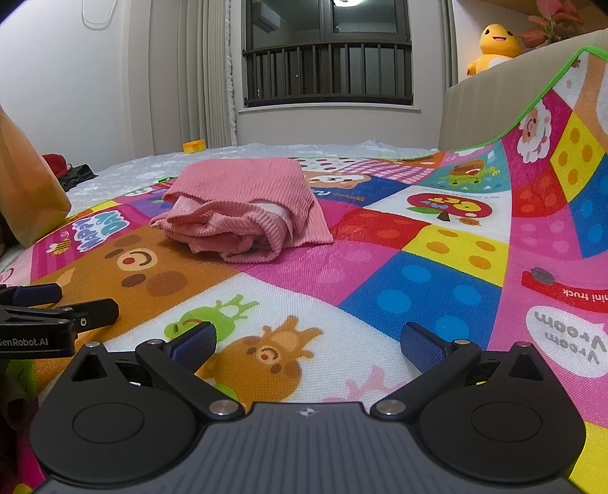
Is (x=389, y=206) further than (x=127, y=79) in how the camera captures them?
No

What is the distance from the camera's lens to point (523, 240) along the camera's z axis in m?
0.254

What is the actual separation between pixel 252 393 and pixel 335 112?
2182mm

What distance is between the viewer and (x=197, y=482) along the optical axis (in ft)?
0.110

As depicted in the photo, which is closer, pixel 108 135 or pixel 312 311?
pixel 312 311

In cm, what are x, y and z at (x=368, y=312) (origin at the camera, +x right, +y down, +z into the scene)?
(3.8, 3.4, 17.5)

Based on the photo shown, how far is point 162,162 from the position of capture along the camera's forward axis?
1.111m

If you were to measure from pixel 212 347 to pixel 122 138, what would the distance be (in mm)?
2075

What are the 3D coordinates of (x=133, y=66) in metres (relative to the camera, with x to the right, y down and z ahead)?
(-1.254, -1.385, 1.394)

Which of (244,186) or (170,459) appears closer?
(170,459)

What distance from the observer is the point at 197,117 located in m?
2.075

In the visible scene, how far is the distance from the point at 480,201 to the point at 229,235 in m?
0.373

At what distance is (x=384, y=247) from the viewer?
0.254 m

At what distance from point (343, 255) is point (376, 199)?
0.182 meters

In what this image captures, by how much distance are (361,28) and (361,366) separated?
241.0 cm

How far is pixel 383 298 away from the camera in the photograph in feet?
0.613

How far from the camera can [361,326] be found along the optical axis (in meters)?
0.163

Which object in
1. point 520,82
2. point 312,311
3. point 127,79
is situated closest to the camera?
point 312,311

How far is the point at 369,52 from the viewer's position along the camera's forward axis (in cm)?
175.0

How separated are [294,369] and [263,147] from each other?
3.827ft

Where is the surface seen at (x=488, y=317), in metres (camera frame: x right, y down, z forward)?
(0.122, 0.039, 0.160)

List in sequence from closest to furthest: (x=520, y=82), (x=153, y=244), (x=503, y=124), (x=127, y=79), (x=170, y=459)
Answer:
1. (x=170, y=459)
2. (x=153, y=244)
3. (x=520, y=82)
4. (x=503, y=124)
5. (x=127, y=79)

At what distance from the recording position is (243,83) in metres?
2.008
